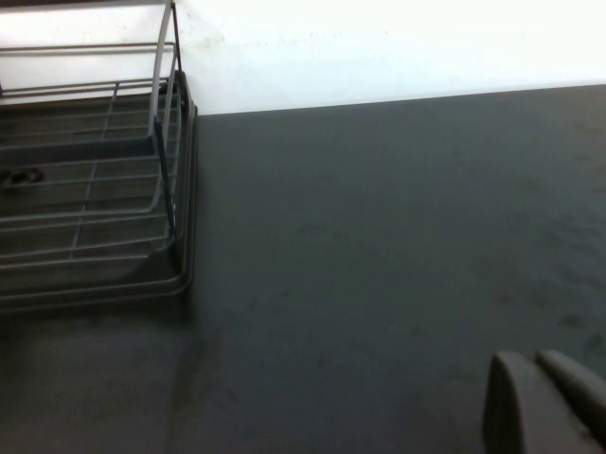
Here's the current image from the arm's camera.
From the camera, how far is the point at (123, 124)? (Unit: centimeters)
It's about 59.1cm away.
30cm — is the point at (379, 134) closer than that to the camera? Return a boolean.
False
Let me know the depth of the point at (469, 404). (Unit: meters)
About 0.355m from the camera.
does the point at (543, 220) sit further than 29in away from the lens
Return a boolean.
False
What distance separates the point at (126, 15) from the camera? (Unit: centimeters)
It's about 58.6cm away.
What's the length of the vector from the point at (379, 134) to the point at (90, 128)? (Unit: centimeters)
The distance is about 29.2cm.
